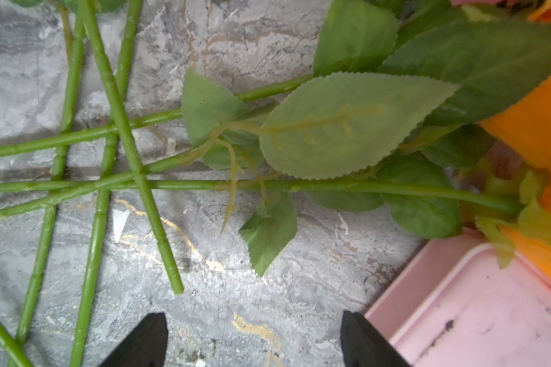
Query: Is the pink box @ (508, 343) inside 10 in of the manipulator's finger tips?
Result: yes
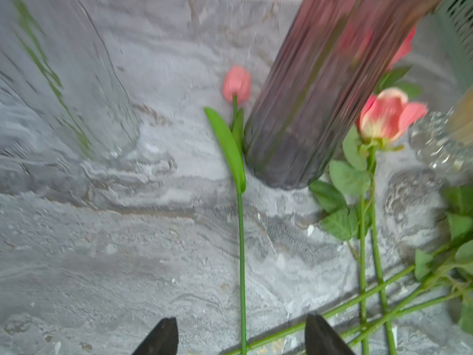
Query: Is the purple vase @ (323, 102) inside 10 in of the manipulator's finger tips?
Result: yes
